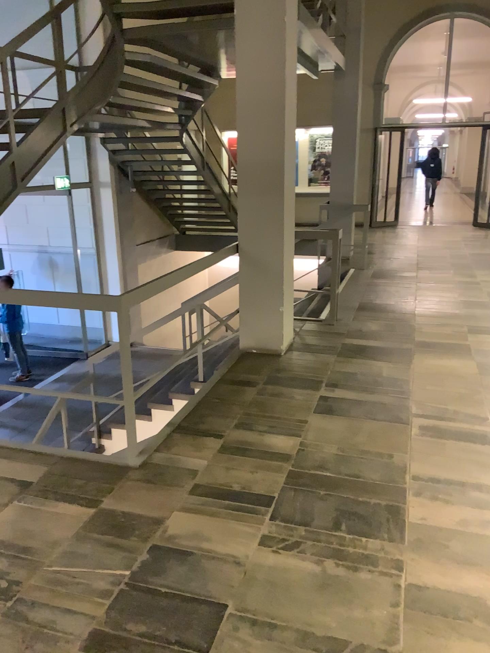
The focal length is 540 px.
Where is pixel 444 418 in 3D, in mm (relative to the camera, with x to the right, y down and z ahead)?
(1206, 597, 3271)

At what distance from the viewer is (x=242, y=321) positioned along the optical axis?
4.39 meters

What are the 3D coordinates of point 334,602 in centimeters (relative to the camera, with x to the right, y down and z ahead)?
(32, 99, 190)

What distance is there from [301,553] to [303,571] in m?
0.10

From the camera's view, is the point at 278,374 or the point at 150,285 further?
the point at 278,374

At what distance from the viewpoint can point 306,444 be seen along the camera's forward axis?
3.01m

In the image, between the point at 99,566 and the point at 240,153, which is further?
the point at 240,153

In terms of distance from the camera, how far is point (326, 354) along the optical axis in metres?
4.34

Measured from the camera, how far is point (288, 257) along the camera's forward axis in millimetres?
4344

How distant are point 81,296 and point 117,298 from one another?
0.64 feet

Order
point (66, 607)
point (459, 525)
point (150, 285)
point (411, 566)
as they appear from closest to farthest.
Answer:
point (66, 607) < point (411, 566) < point (459, 525) < point (150, 285)

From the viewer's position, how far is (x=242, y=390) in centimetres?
371

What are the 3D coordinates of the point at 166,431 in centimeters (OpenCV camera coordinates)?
(-44, 63, 306)

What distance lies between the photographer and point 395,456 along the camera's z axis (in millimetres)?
2852

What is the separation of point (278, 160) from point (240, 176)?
1.04 ft

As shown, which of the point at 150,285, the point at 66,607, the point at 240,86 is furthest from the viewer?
the point at 240,86

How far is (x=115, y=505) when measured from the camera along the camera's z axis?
8.15ft

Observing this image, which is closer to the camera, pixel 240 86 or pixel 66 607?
pixel 66 607

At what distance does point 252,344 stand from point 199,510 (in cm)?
210

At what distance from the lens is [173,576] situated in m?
2.04

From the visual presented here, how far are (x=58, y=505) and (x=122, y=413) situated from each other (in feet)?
2.08

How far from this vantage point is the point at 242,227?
4.18 meters

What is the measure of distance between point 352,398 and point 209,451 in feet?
3.65
